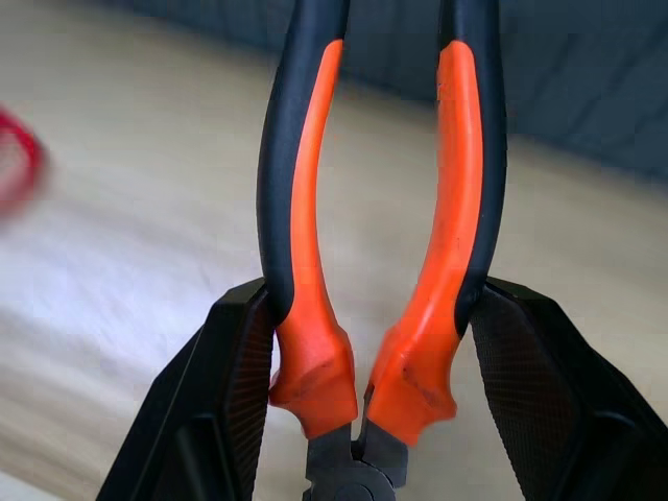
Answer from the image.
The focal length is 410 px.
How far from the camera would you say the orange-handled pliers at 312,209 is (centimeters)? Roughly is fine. 8 cm
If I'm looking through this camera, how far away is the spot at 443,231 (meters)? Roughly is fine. 0.08 m
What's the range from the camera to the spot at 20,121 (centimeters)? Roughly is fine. 24 cm
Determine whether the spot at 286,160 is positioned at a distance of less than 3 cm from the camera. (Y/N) N
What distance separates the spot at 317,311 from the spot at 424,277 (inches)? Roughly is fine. 1 in
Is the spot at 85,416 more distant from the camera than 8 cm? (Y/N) Y
